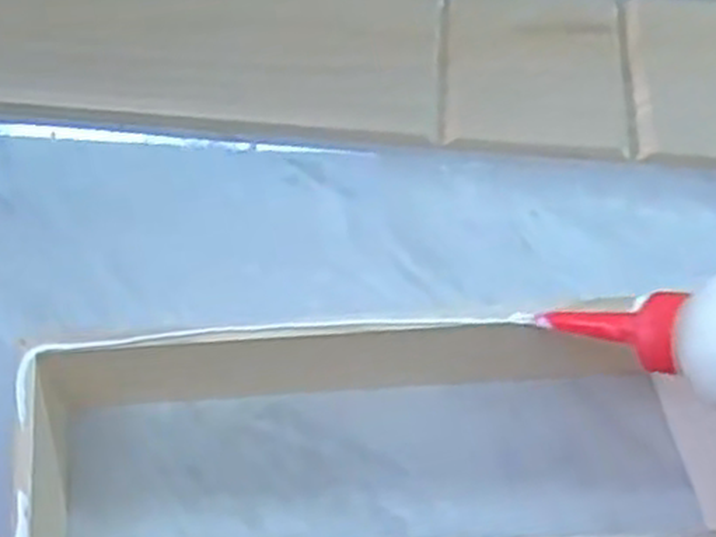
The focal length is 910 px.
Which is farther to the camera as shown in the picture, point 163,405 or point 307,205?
point 307,205

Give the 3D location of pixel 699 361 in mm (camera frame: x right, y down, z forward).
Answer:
(114, 31, 320)

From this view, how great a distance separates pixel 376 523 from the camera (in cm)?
39.0

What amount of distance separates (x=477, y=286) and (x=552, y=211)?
6.0 cm

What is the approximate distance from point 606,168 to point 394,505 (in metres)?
0.211

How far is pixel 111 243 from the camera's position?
0.455 m

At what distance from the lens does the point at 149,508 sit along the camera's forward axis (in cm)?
39.1

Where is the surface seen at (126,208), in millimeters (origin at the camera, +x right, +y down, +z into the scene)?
(-120, -31, 464)

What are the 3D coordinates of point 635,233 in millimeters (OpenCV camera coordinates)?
(137, -18, 470)

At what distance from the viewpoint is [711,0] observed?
54.7 centimetres

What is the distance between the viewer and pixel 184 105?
0.507m

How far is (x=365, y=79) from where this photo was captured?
515mm

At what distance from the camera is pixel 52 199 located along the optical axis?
1.528 ft

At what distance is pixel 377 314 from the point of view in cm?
44.3

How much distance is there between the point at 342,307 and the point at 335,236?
0.041 meters

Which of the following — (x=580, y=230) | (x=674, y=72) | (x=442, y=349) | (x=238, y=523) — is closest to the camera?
(x=238, y=523)

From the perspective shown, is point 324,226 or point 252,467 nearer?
point 252,467

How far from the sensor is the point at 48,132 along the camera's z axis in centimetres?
48.8

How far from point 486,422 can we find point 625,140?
0.178m

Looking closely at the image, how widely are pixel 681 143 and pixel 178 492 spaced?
31.6cm

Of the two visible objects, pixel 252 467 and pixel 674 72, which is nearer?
pixel 252 467

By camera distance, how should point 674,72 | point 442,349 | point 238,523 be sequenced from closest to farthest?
point 238,523
point 442,349
point 674,72

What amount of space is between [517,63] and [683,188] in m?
0.111
